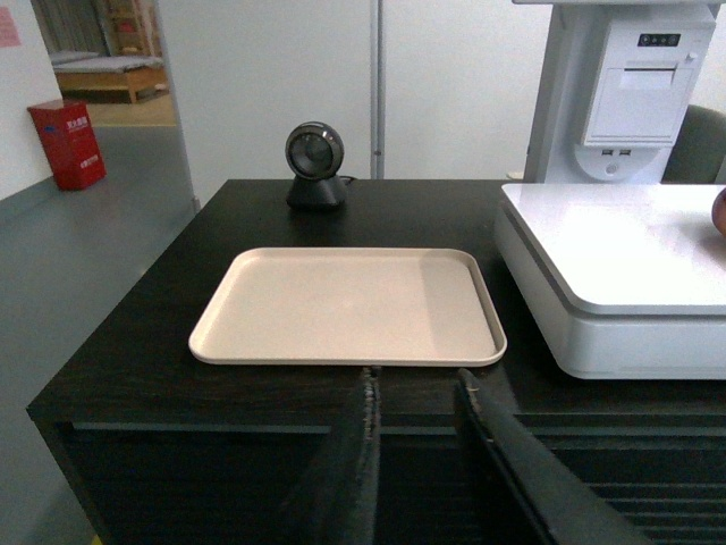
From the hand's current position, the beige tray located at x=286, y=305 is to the left.
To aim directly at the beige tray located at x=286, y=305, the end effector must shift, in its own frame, down.
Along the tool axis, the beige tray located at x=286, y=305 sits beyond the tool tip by 34.4 cm.
